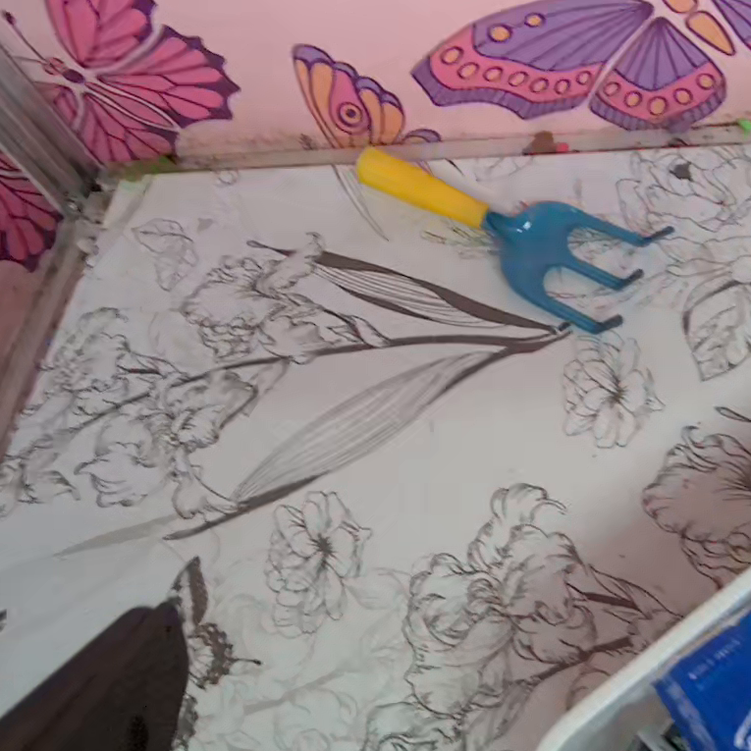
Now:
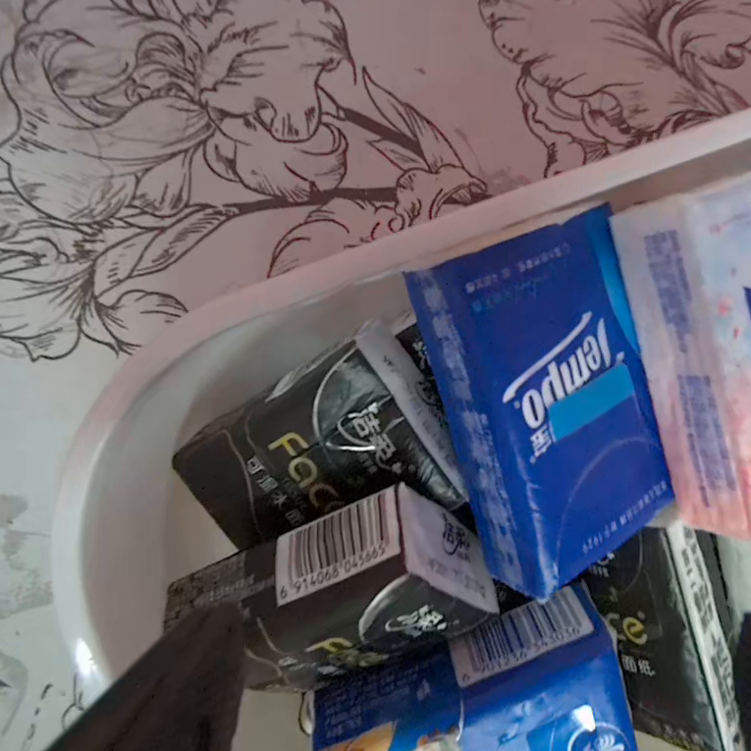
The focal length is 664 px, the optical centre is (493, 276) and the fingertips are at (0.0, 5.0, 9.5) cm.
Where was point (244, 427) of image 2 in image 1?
out of view
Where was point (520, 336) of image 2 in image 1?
[731, 700]
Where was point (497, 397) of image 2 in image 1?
[733, 746]
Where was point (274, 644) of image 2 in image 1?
out of view
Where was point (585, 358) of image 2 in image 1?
out of view
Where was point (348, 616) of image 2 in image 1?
out of view
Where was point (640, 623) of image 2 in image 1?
out of view
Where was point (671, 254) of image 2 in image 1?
out of view
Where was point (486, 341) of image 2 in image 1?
[713, 708]
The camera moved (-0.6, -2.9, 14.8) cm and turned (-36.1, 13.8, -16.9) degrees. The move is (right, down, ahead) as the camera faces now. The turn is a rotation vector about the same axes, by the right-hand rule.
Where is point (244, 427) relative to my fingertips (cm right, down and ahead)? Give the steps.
Same point in image 1: out of view, so can't triangulate
Depth by eye ≈ 15.8 cm
Right of the camera ≈ -5.9 cm
Down from the camera ≈ 3.4 cm
Offset = (right, down, depth) - fingertips = (-5.9, 3.4, 15.8) - (0.0, 5.0, 9.5) = (-5.9, -1.6, 6.3) cm
Between the fingers? no
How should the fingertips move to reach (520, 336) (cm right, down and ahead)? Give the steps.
Same point in image 1: (731, 700)
Lens distortion: small, but non-square pixels can throw off triangulation
Depth by eye ≈ 14.0 cm
Right of the camera = (x - centre x) * depth / focal length = (520 - 493) * 14.0 / 664 = 0.6 cm
Down from the camera = (y - centre y) * depth / focal length = (336 - 276) * 14.0 / 664 = 1.3 cm
Offset = (right, down, depth) - fingertips = (0.6, 1.3, 14.0) - (0.0, 5.0, 9.5) = (0.6, -3.7, 4.5) cm
Between the fingers? no
